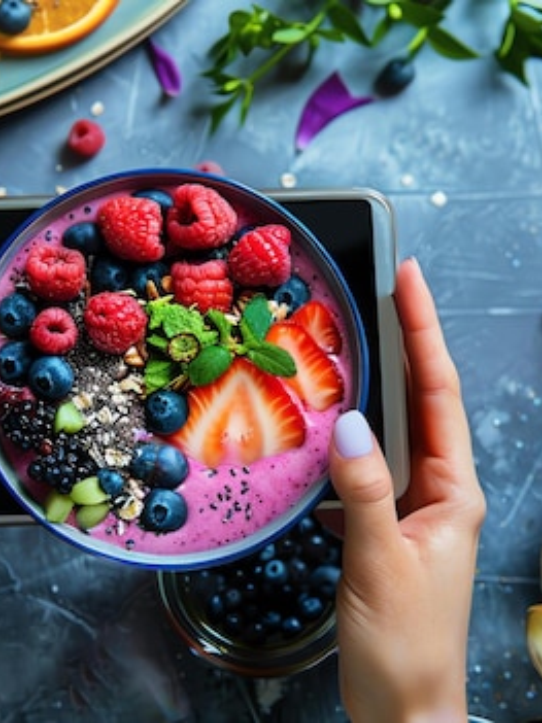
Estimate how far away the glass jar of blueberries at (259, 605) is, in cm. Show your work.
Endpoints: (157, 583), (338, 583)
Actual span ≈ 7.5 cm
Span in pixels = 338 - 157 = 181 px
Focal length ≈ 1440 px
Distance = focal length × actual span / span in pixels = 1440 × 7.5 / 181 = 59.7 cm
